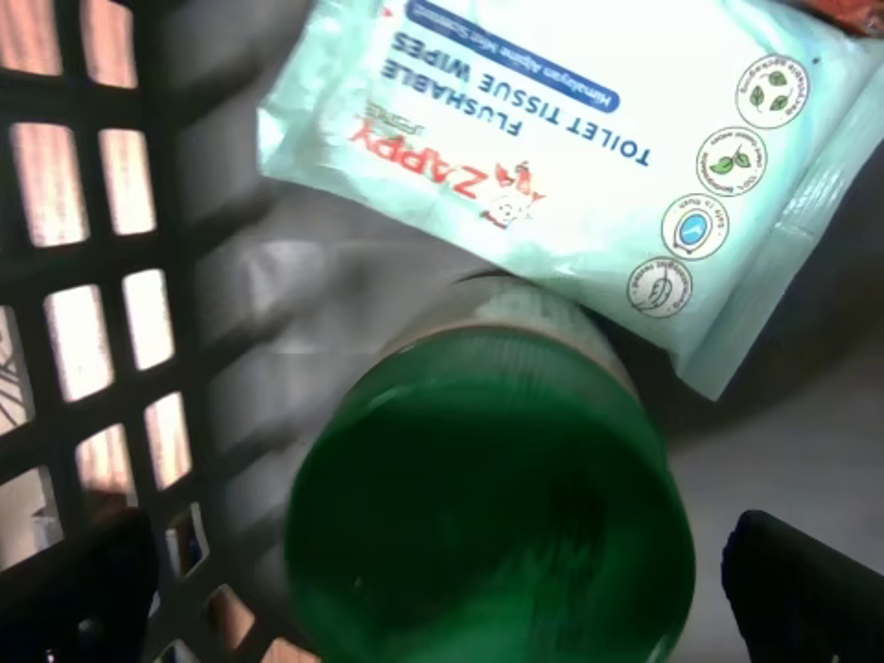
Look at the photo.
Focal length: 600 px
- For the fingertips, which is closer: the green round lid or the pale green packet?
- The green round lid
